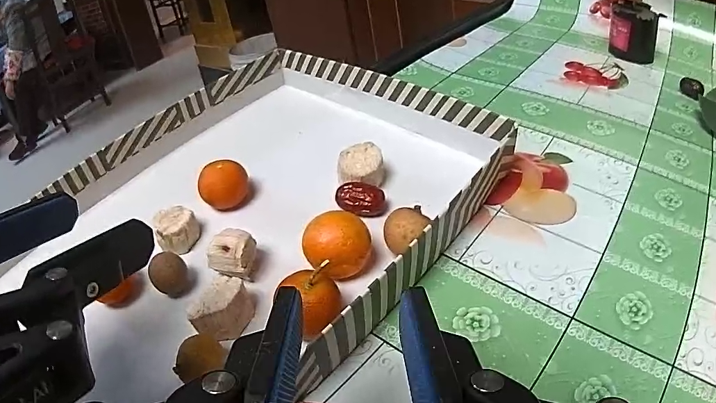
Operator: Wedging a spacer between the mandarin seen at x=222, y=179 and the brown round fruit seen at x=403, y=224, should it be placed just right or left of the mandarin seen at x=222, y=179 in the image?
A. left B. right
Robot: B
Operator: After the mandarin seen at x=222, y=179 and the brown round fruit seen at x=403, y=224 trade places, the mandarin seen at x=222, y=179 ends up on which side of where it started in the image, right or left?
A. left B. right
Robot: B
